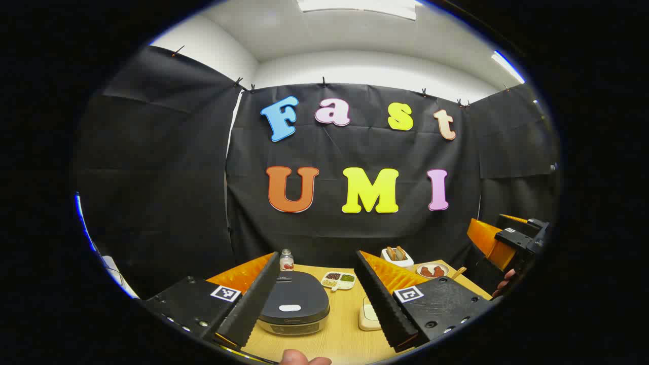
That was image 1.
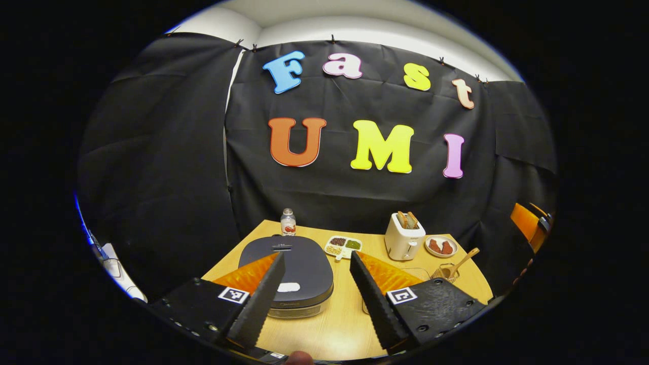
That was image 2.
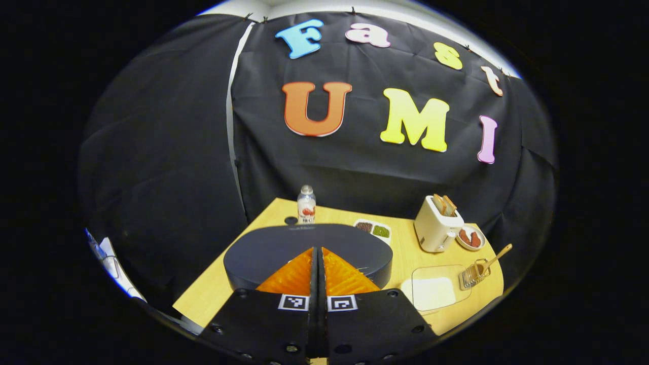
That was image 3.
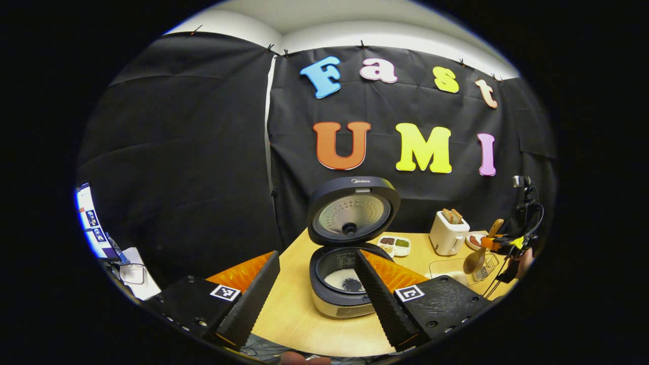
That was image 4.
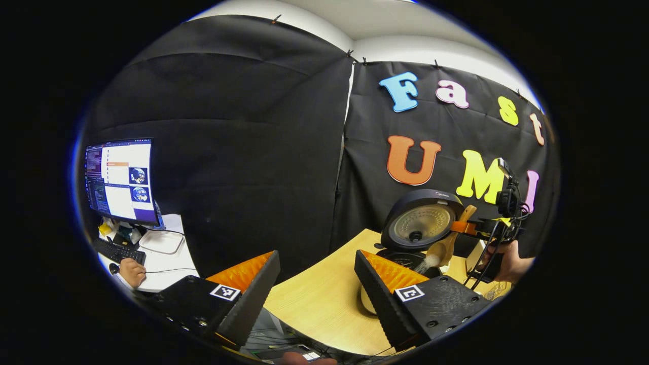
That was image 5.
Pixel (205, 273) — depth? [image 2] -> 68.5 centimeters.
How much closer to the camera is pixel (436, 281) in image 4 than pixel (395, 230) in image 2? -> 49.7 centimeters.
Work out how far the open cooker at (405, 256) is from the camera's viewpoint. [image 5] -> 41.0 centimeters.
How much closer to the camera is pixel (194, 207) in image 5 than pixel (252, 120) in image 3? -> 20.2 centimeters.
